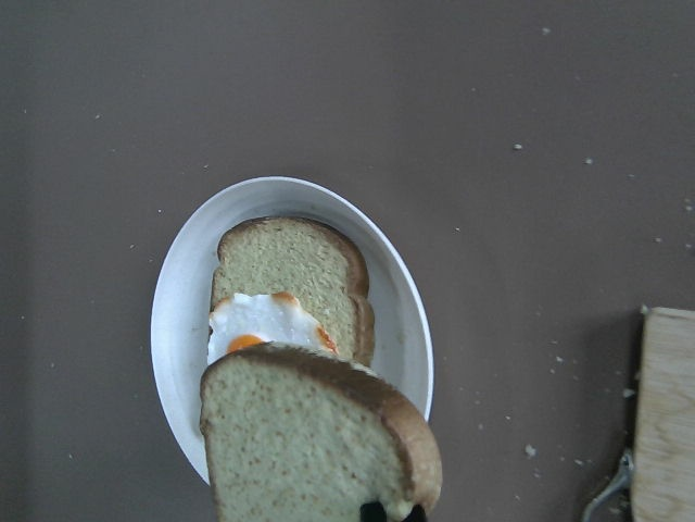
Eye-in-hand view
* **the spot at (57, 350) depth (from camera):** 45cm
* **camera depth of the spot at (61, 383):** 44cm
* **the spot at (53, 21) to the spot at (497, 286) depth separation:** 19cm
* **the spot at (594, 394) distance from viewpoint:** 23cm
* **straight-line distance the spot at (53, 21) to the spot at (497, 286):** 44cm
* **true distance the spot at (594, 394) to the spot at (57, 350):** 43cm
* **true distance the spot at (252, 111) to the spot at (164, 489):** 29cm
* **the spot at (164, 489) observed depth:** 38cm
